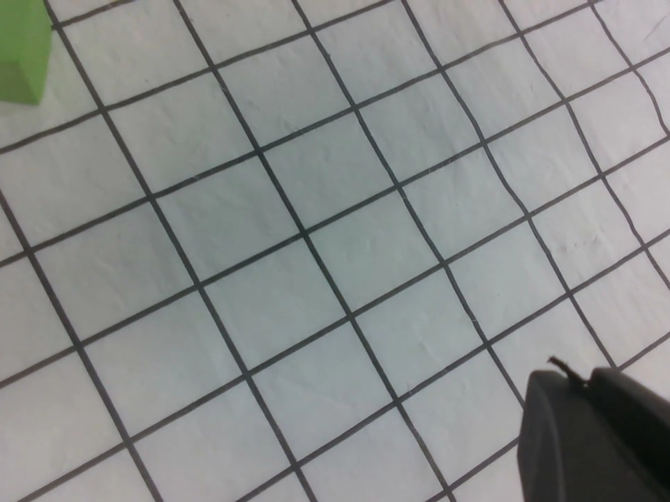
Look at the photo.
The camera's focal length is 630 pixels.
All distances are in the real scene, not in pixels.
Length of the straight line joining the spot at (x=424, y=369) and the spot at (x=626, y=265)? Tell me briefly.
Somewhere around 113 mm.
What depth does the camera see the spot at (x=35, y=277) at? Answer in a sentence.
It's 231 mm away.
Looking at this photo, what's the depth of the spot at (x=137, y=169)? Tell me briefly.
248 mm.
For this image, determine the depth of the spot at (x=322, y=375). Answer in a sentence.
I'd estimate 247 mm.
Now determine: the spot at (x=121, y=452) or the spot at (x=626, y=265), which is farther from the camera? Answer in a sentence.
That's the spot at (x=626, y=265).
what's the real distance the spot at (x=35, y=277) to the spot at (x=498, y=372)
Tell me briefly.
Straight line: 186 mm.
